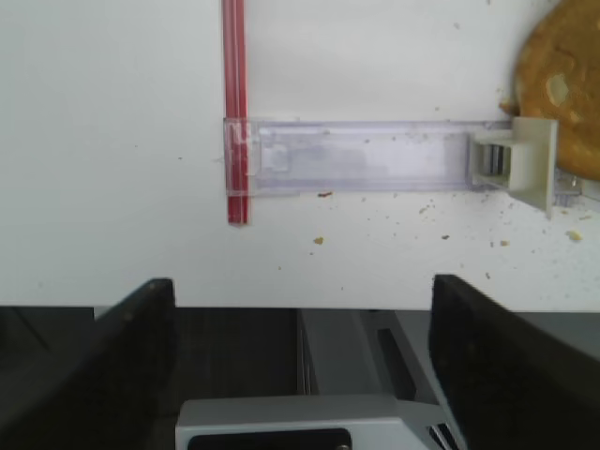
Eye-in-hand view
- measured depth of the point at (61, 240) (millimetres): 242
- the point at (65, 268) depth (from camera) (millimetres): 245
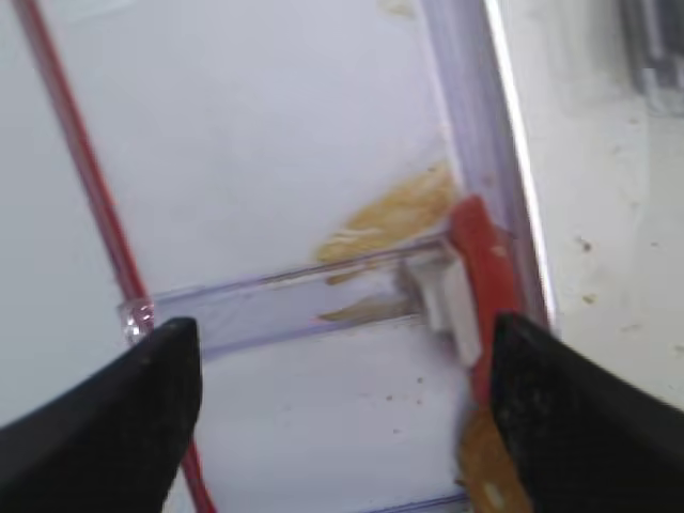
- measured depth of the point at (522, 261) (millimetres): 241
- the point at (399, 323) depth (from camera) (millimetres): 253
